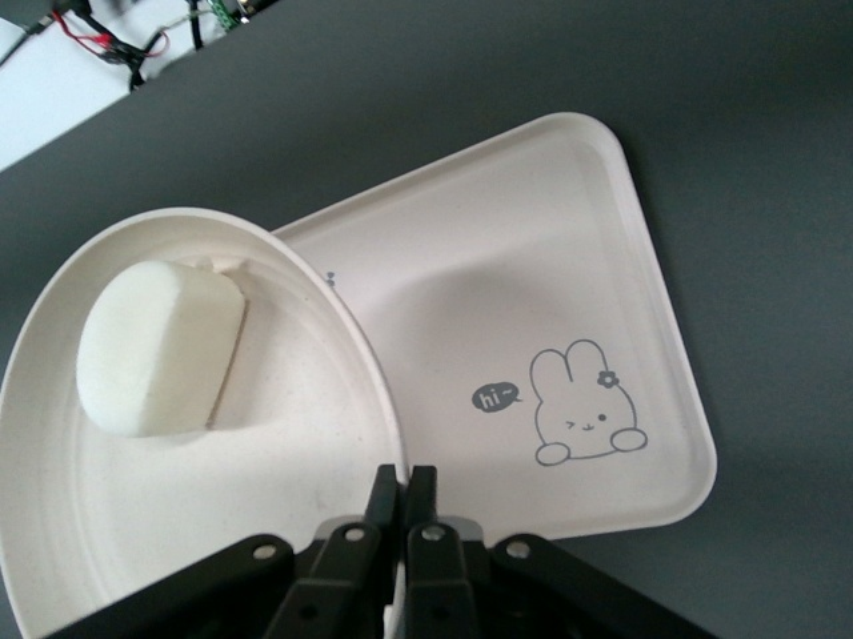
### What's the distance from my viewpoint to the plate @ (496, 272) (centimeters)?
29.9

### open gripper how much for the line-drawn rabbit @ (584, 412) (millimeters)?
47

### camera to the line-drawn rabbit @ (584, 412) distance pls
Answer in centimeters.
27.7

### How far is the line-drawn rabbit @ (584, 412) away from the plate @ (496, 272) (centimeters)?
9.2

